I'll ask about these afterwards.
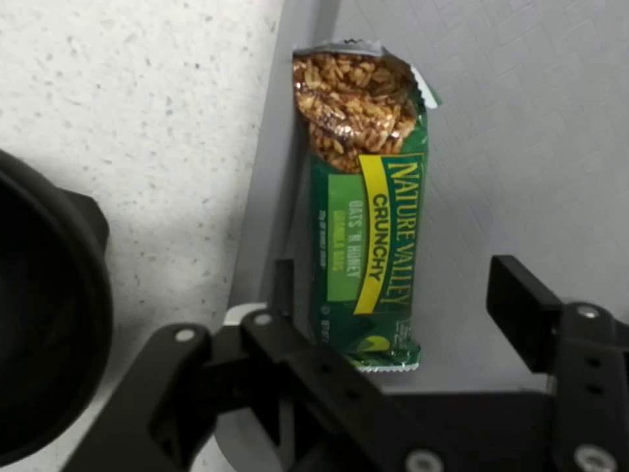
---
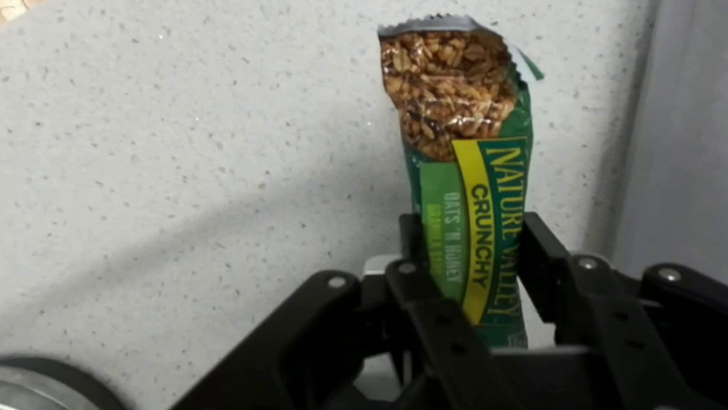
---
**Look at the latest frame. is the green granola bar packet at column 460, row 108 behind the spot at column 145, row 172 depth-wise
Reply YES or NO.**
NO

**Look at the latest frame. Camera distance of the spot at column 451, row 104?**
14.3 cm, roughly.

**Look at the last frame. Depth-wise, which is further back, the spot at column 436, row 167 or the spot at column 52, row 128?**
The spot at column 52, row 128 is farther.

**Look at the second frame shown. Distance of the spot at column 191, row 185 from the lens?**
Approximately 22.3 cm.

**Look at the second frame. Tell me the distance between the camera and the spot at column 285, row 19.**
About 19.8 cm.

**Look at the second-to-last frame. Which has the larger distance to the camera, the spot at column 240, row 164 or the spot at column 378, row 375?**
I think the spot at column 378, row 375.

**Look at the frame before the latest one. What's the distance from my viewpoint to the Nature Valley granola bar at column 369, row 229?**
The Nature Valley granola bar at column 369, row 229 sits about 18.2 cm away.

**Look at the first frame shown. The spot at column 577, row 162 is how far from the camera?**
It's about 20.4 cm away.

